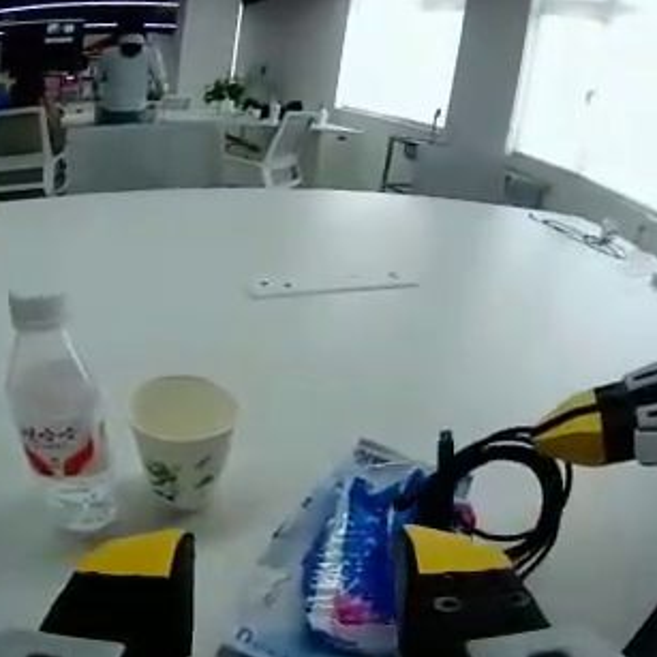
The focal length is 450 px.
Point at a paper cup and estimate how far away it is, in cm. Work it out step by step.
Location: (180, 414)
Edges: (138, 444), (230, 444)
Size in pixels = 230 − 138 = 92 px
Physical size ≈ 5.7 cm
Depth = focal length × physical size ÷ size in pixels = 450 × 5.7 ÷ 92 = 27.9 cm
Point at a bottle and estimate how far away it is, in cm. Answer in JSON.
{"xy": [52, 392], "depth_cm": 20.8}
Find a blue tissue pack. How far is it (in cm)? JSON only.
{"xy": [313, 634], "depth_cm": 22.0}
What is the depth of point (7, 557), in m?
0.232
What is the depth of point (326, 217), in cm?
98.7
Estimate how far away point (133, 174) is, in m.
1.103
